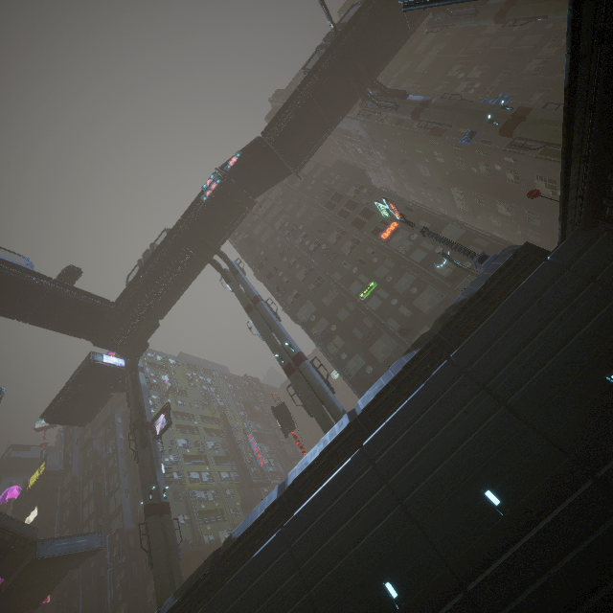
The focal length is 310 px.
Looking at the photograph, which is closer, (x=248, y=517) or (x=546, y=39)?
(x=248, y=517)

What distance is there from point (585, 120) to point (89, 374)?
156 ft

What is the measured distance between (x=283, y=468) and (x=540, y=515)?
61046 mm

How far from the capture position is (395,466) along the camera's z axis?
45.0 feet

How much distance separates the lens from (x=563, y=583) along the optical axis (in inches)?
379

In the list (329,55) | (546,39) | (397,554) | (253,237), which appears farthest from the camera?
(253,237)

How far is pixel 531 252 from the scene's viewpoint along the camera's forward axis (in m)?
14.3

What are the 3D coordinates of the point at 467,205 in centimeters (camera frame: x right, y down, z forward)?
(1910, -1196, 3628)

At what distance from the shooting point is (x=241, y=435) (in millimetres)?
60562

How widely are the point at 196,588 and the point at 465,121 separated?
1461 inches

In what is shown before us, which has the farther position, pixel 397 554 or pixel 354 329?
pixel 354 329

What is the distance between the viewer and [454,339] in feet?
48.5

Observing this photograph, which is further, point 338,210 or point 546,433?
point 338,210

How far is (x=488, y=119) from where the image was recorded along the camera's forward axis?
76.7ft

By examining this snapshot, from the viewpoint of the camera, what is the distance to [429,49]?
4162 centimetres

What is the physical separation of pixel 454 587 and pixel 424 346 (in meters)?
9.32

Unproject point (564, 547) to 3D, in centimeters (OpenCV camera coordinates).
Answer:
(835, 779, 991)

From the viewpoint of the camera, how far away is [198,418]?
5803cm

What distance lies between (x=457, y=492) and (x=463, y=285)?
56.8 feet

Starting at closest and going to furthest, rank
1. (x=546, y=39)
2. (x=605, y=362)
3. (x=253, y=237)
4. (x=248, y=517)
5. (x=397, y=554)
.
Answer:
(x=605, y=362) → (x=397, y=554) → (x=248, y=517) → (x=546, y=39) → (x=253, y=237)

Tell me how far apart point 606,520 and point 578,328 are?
21.2ft

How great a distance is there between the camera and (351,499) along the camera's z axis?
14.2 meters

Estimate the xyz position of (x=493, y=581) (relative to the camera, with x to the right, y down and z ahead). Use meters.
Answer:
(6.43, 9.46, 10.53)
